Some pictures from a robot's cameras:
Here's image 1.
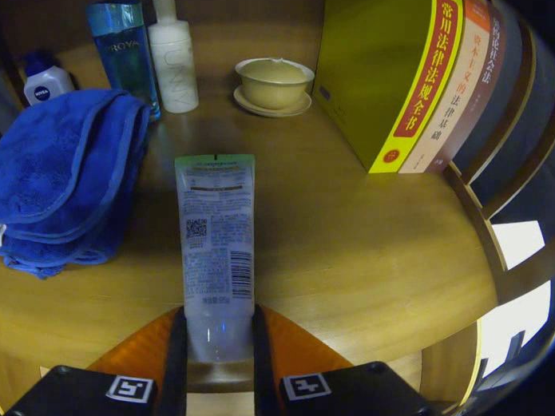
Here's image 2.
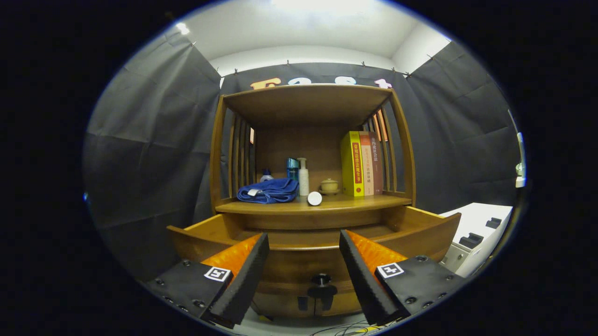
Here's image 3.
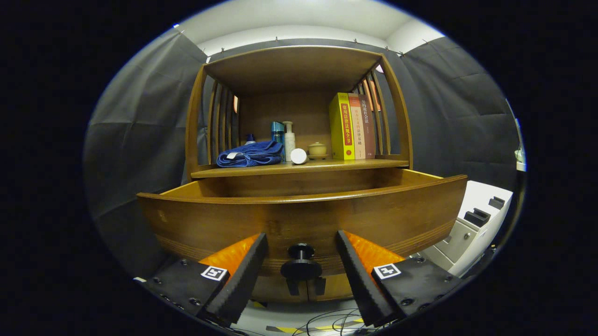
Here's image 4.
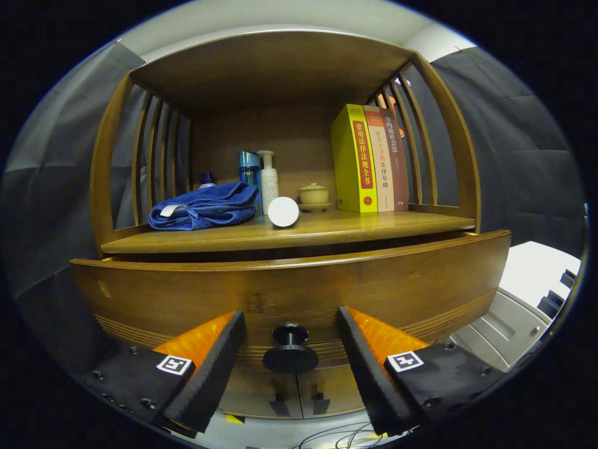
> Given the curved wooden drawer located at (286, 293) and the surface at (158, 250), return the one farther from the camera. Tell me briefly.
The surface at (158, 250), by depth.
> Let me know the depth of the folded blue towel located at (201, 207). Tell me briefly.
Its depth is about 30.4 centimeters.
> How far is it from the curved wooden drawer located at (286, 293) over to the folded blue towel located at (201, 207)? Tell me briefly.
23.8 centimeters
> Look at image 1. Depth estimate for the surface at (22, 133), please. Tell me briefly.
13.3 centimeters.
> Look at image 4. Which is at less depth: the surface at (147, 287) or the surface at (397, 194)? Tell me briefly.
The surface at (147, 287) is closer to the camera.
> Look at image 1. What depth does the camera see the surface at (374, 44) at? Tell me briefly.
Roughly 18.0 centimeters from the viewpoint.
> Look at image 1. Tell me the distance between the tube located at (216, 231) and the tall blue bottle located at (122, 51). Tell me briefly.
approx 22.4 centimeters
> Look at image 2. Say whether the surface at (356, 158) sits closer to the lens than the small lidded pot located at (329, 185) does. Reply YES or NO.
YES
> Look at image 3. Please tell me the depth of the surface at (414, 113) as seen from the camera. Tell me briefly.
Depth: 92.3 centimeters.
